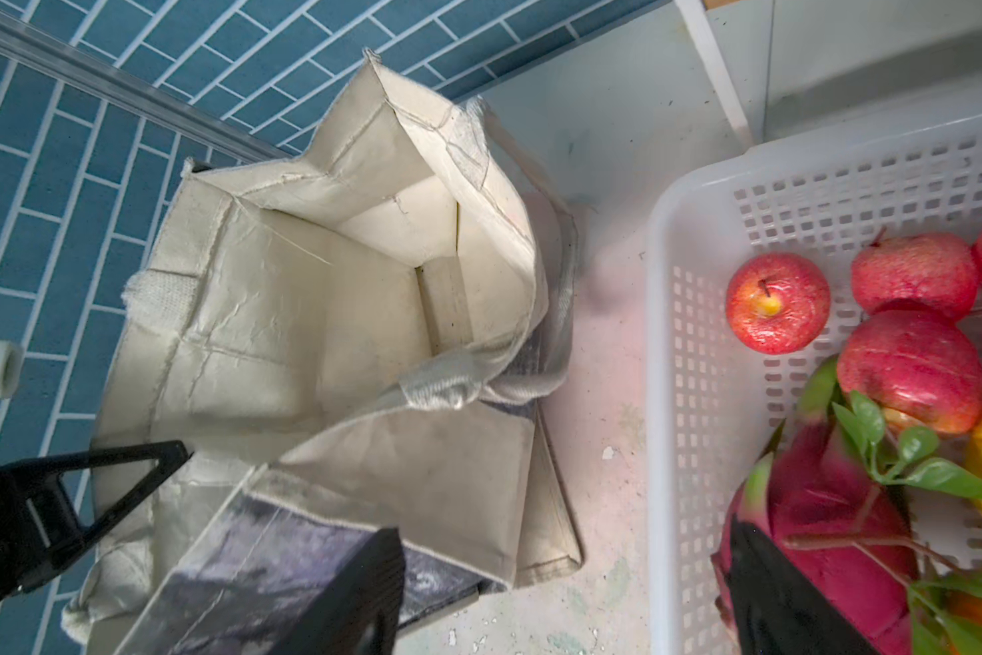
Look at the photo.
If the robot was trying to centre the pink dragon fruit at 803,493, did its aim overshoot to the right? No
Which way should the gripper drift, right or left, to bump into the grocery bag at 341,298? Left
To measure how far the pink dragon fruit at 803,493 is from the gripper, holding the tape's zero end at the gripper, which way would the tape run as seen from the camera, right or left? Right
